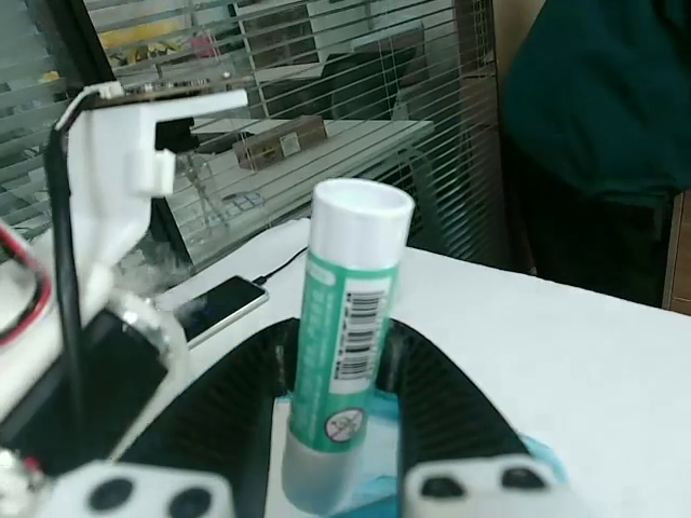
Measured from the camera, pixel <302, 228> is 28 in away.
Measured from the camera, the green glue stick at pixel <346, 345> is 5 in away.
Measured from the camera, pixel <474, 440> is 3 in away.
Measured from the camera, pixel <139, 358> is 4 in away.
